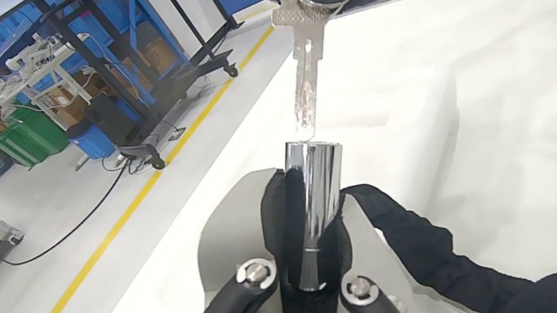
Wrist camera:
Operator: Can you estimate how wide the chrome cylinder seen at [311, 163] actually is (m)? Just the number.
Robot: 0.016
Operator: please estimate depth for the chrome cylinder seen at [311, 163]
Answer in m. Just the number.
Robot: 0.111
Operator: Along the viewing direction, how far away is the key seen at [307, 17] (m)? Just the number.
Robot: 0.109
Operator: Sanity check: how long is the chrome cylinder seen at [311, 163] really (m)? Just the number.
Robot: 0.049
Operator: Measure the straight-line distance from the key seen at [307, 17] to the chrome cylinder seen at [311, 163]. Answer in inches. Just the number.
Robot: 1.9
